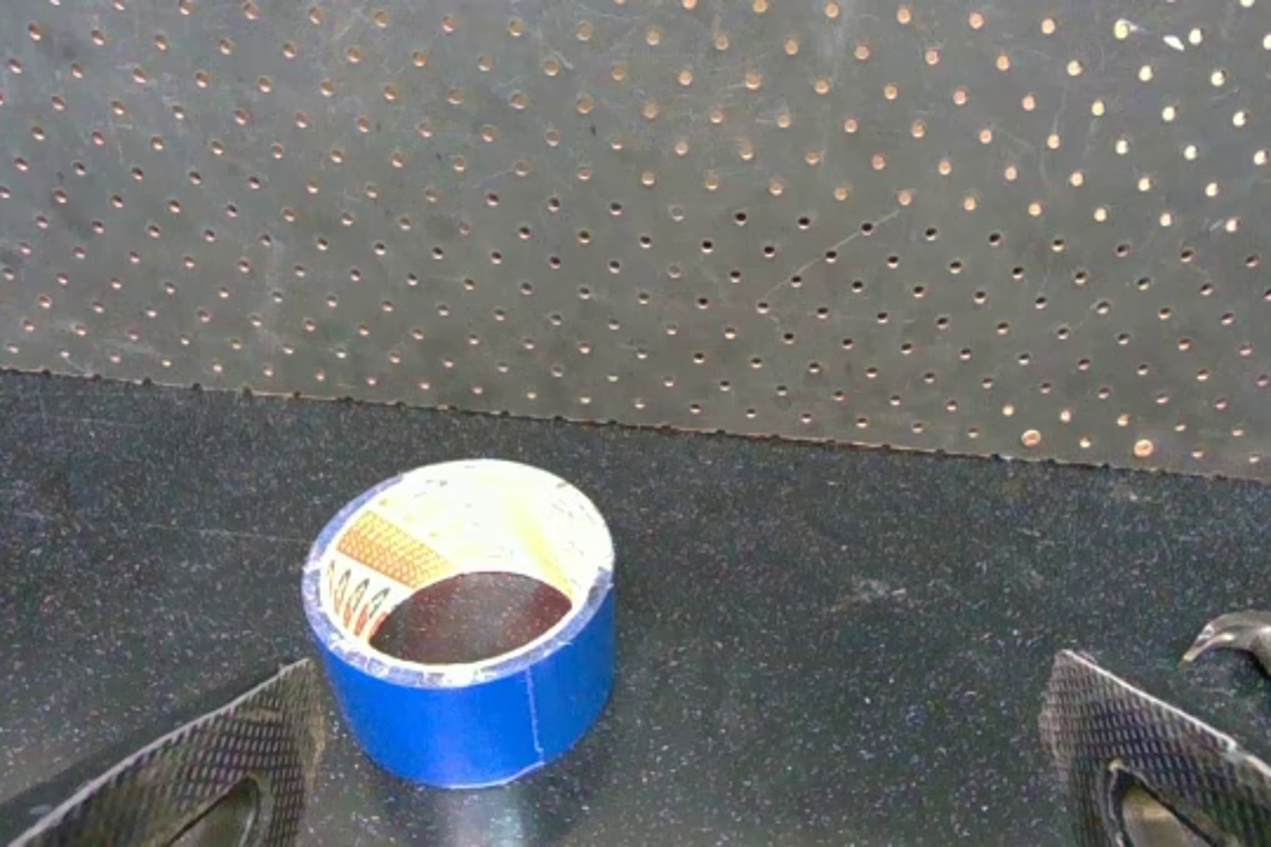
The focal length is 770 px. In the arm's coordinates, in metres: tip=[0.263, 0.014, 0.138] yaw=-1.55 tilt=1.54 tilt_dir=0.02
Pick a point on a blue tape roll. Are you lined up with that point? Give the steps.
Blue tape roll: at (462, 725)
Going straight down, the gripper lands: below the picture
Gap right in the picture ~ -0.061 m
Gap up in the picture ~ 0.055 m
Picture right, in the arm's axes = (cos(yaw), sin(yaw)) = (cos(-1.55), sin(-1.55)) = (0.021, -1.000)
Picture up, in the arm's axes = (-sin(yaw), cos(yaw)) = (1.000, 0.021)
Move = gap right * picture right + gap up * picture up = -0.061 * (0.021, -1.000) + 0.055 * (1.000, 0.021) = (0.054, 0.062) m
Target = tip + move = (0.263, 0.014) + (0.054, 0.062) = (0.317, 0.076) m
Length of the move = sqrt(0.054**2 + 0.062**2) = 0.082 m
Lined up (within 0.02 m)? 0.082 >= 0.02, so no
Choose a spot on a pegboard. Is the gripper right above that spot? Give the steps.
Pegboard: at (1032, 227)
Going straight down, the gripper lands: below the picture
Gap right in the picture ~ 0.122 m
Gap up in the picture ~ 0.238 m
Picture right, in the arm's axes = (cos(yaw), sin(yaw)) = (cos(-1.55), sin(-1.55)) = (0.021, -1.000)
Picture up, in the arm's axes = (-sin(yaw), cos(yaw)) = (1.000, 0.021)
Move = gap right * picture right + gap up * picture up = 0.122 * (0.021, -1.000) + 0.238 * (1.000, 0.021) = (0.241, -0.117) m
Target = tip + move = (0.263, 0.014) + (0.241, -0.117) = (0.504, -0.103) m
Length of the move = sqrt(0.241**2 + (-0.117)**2) = 0.268 m
Lined up (within 0.02 m)? 0.268 >= 0.02, so no
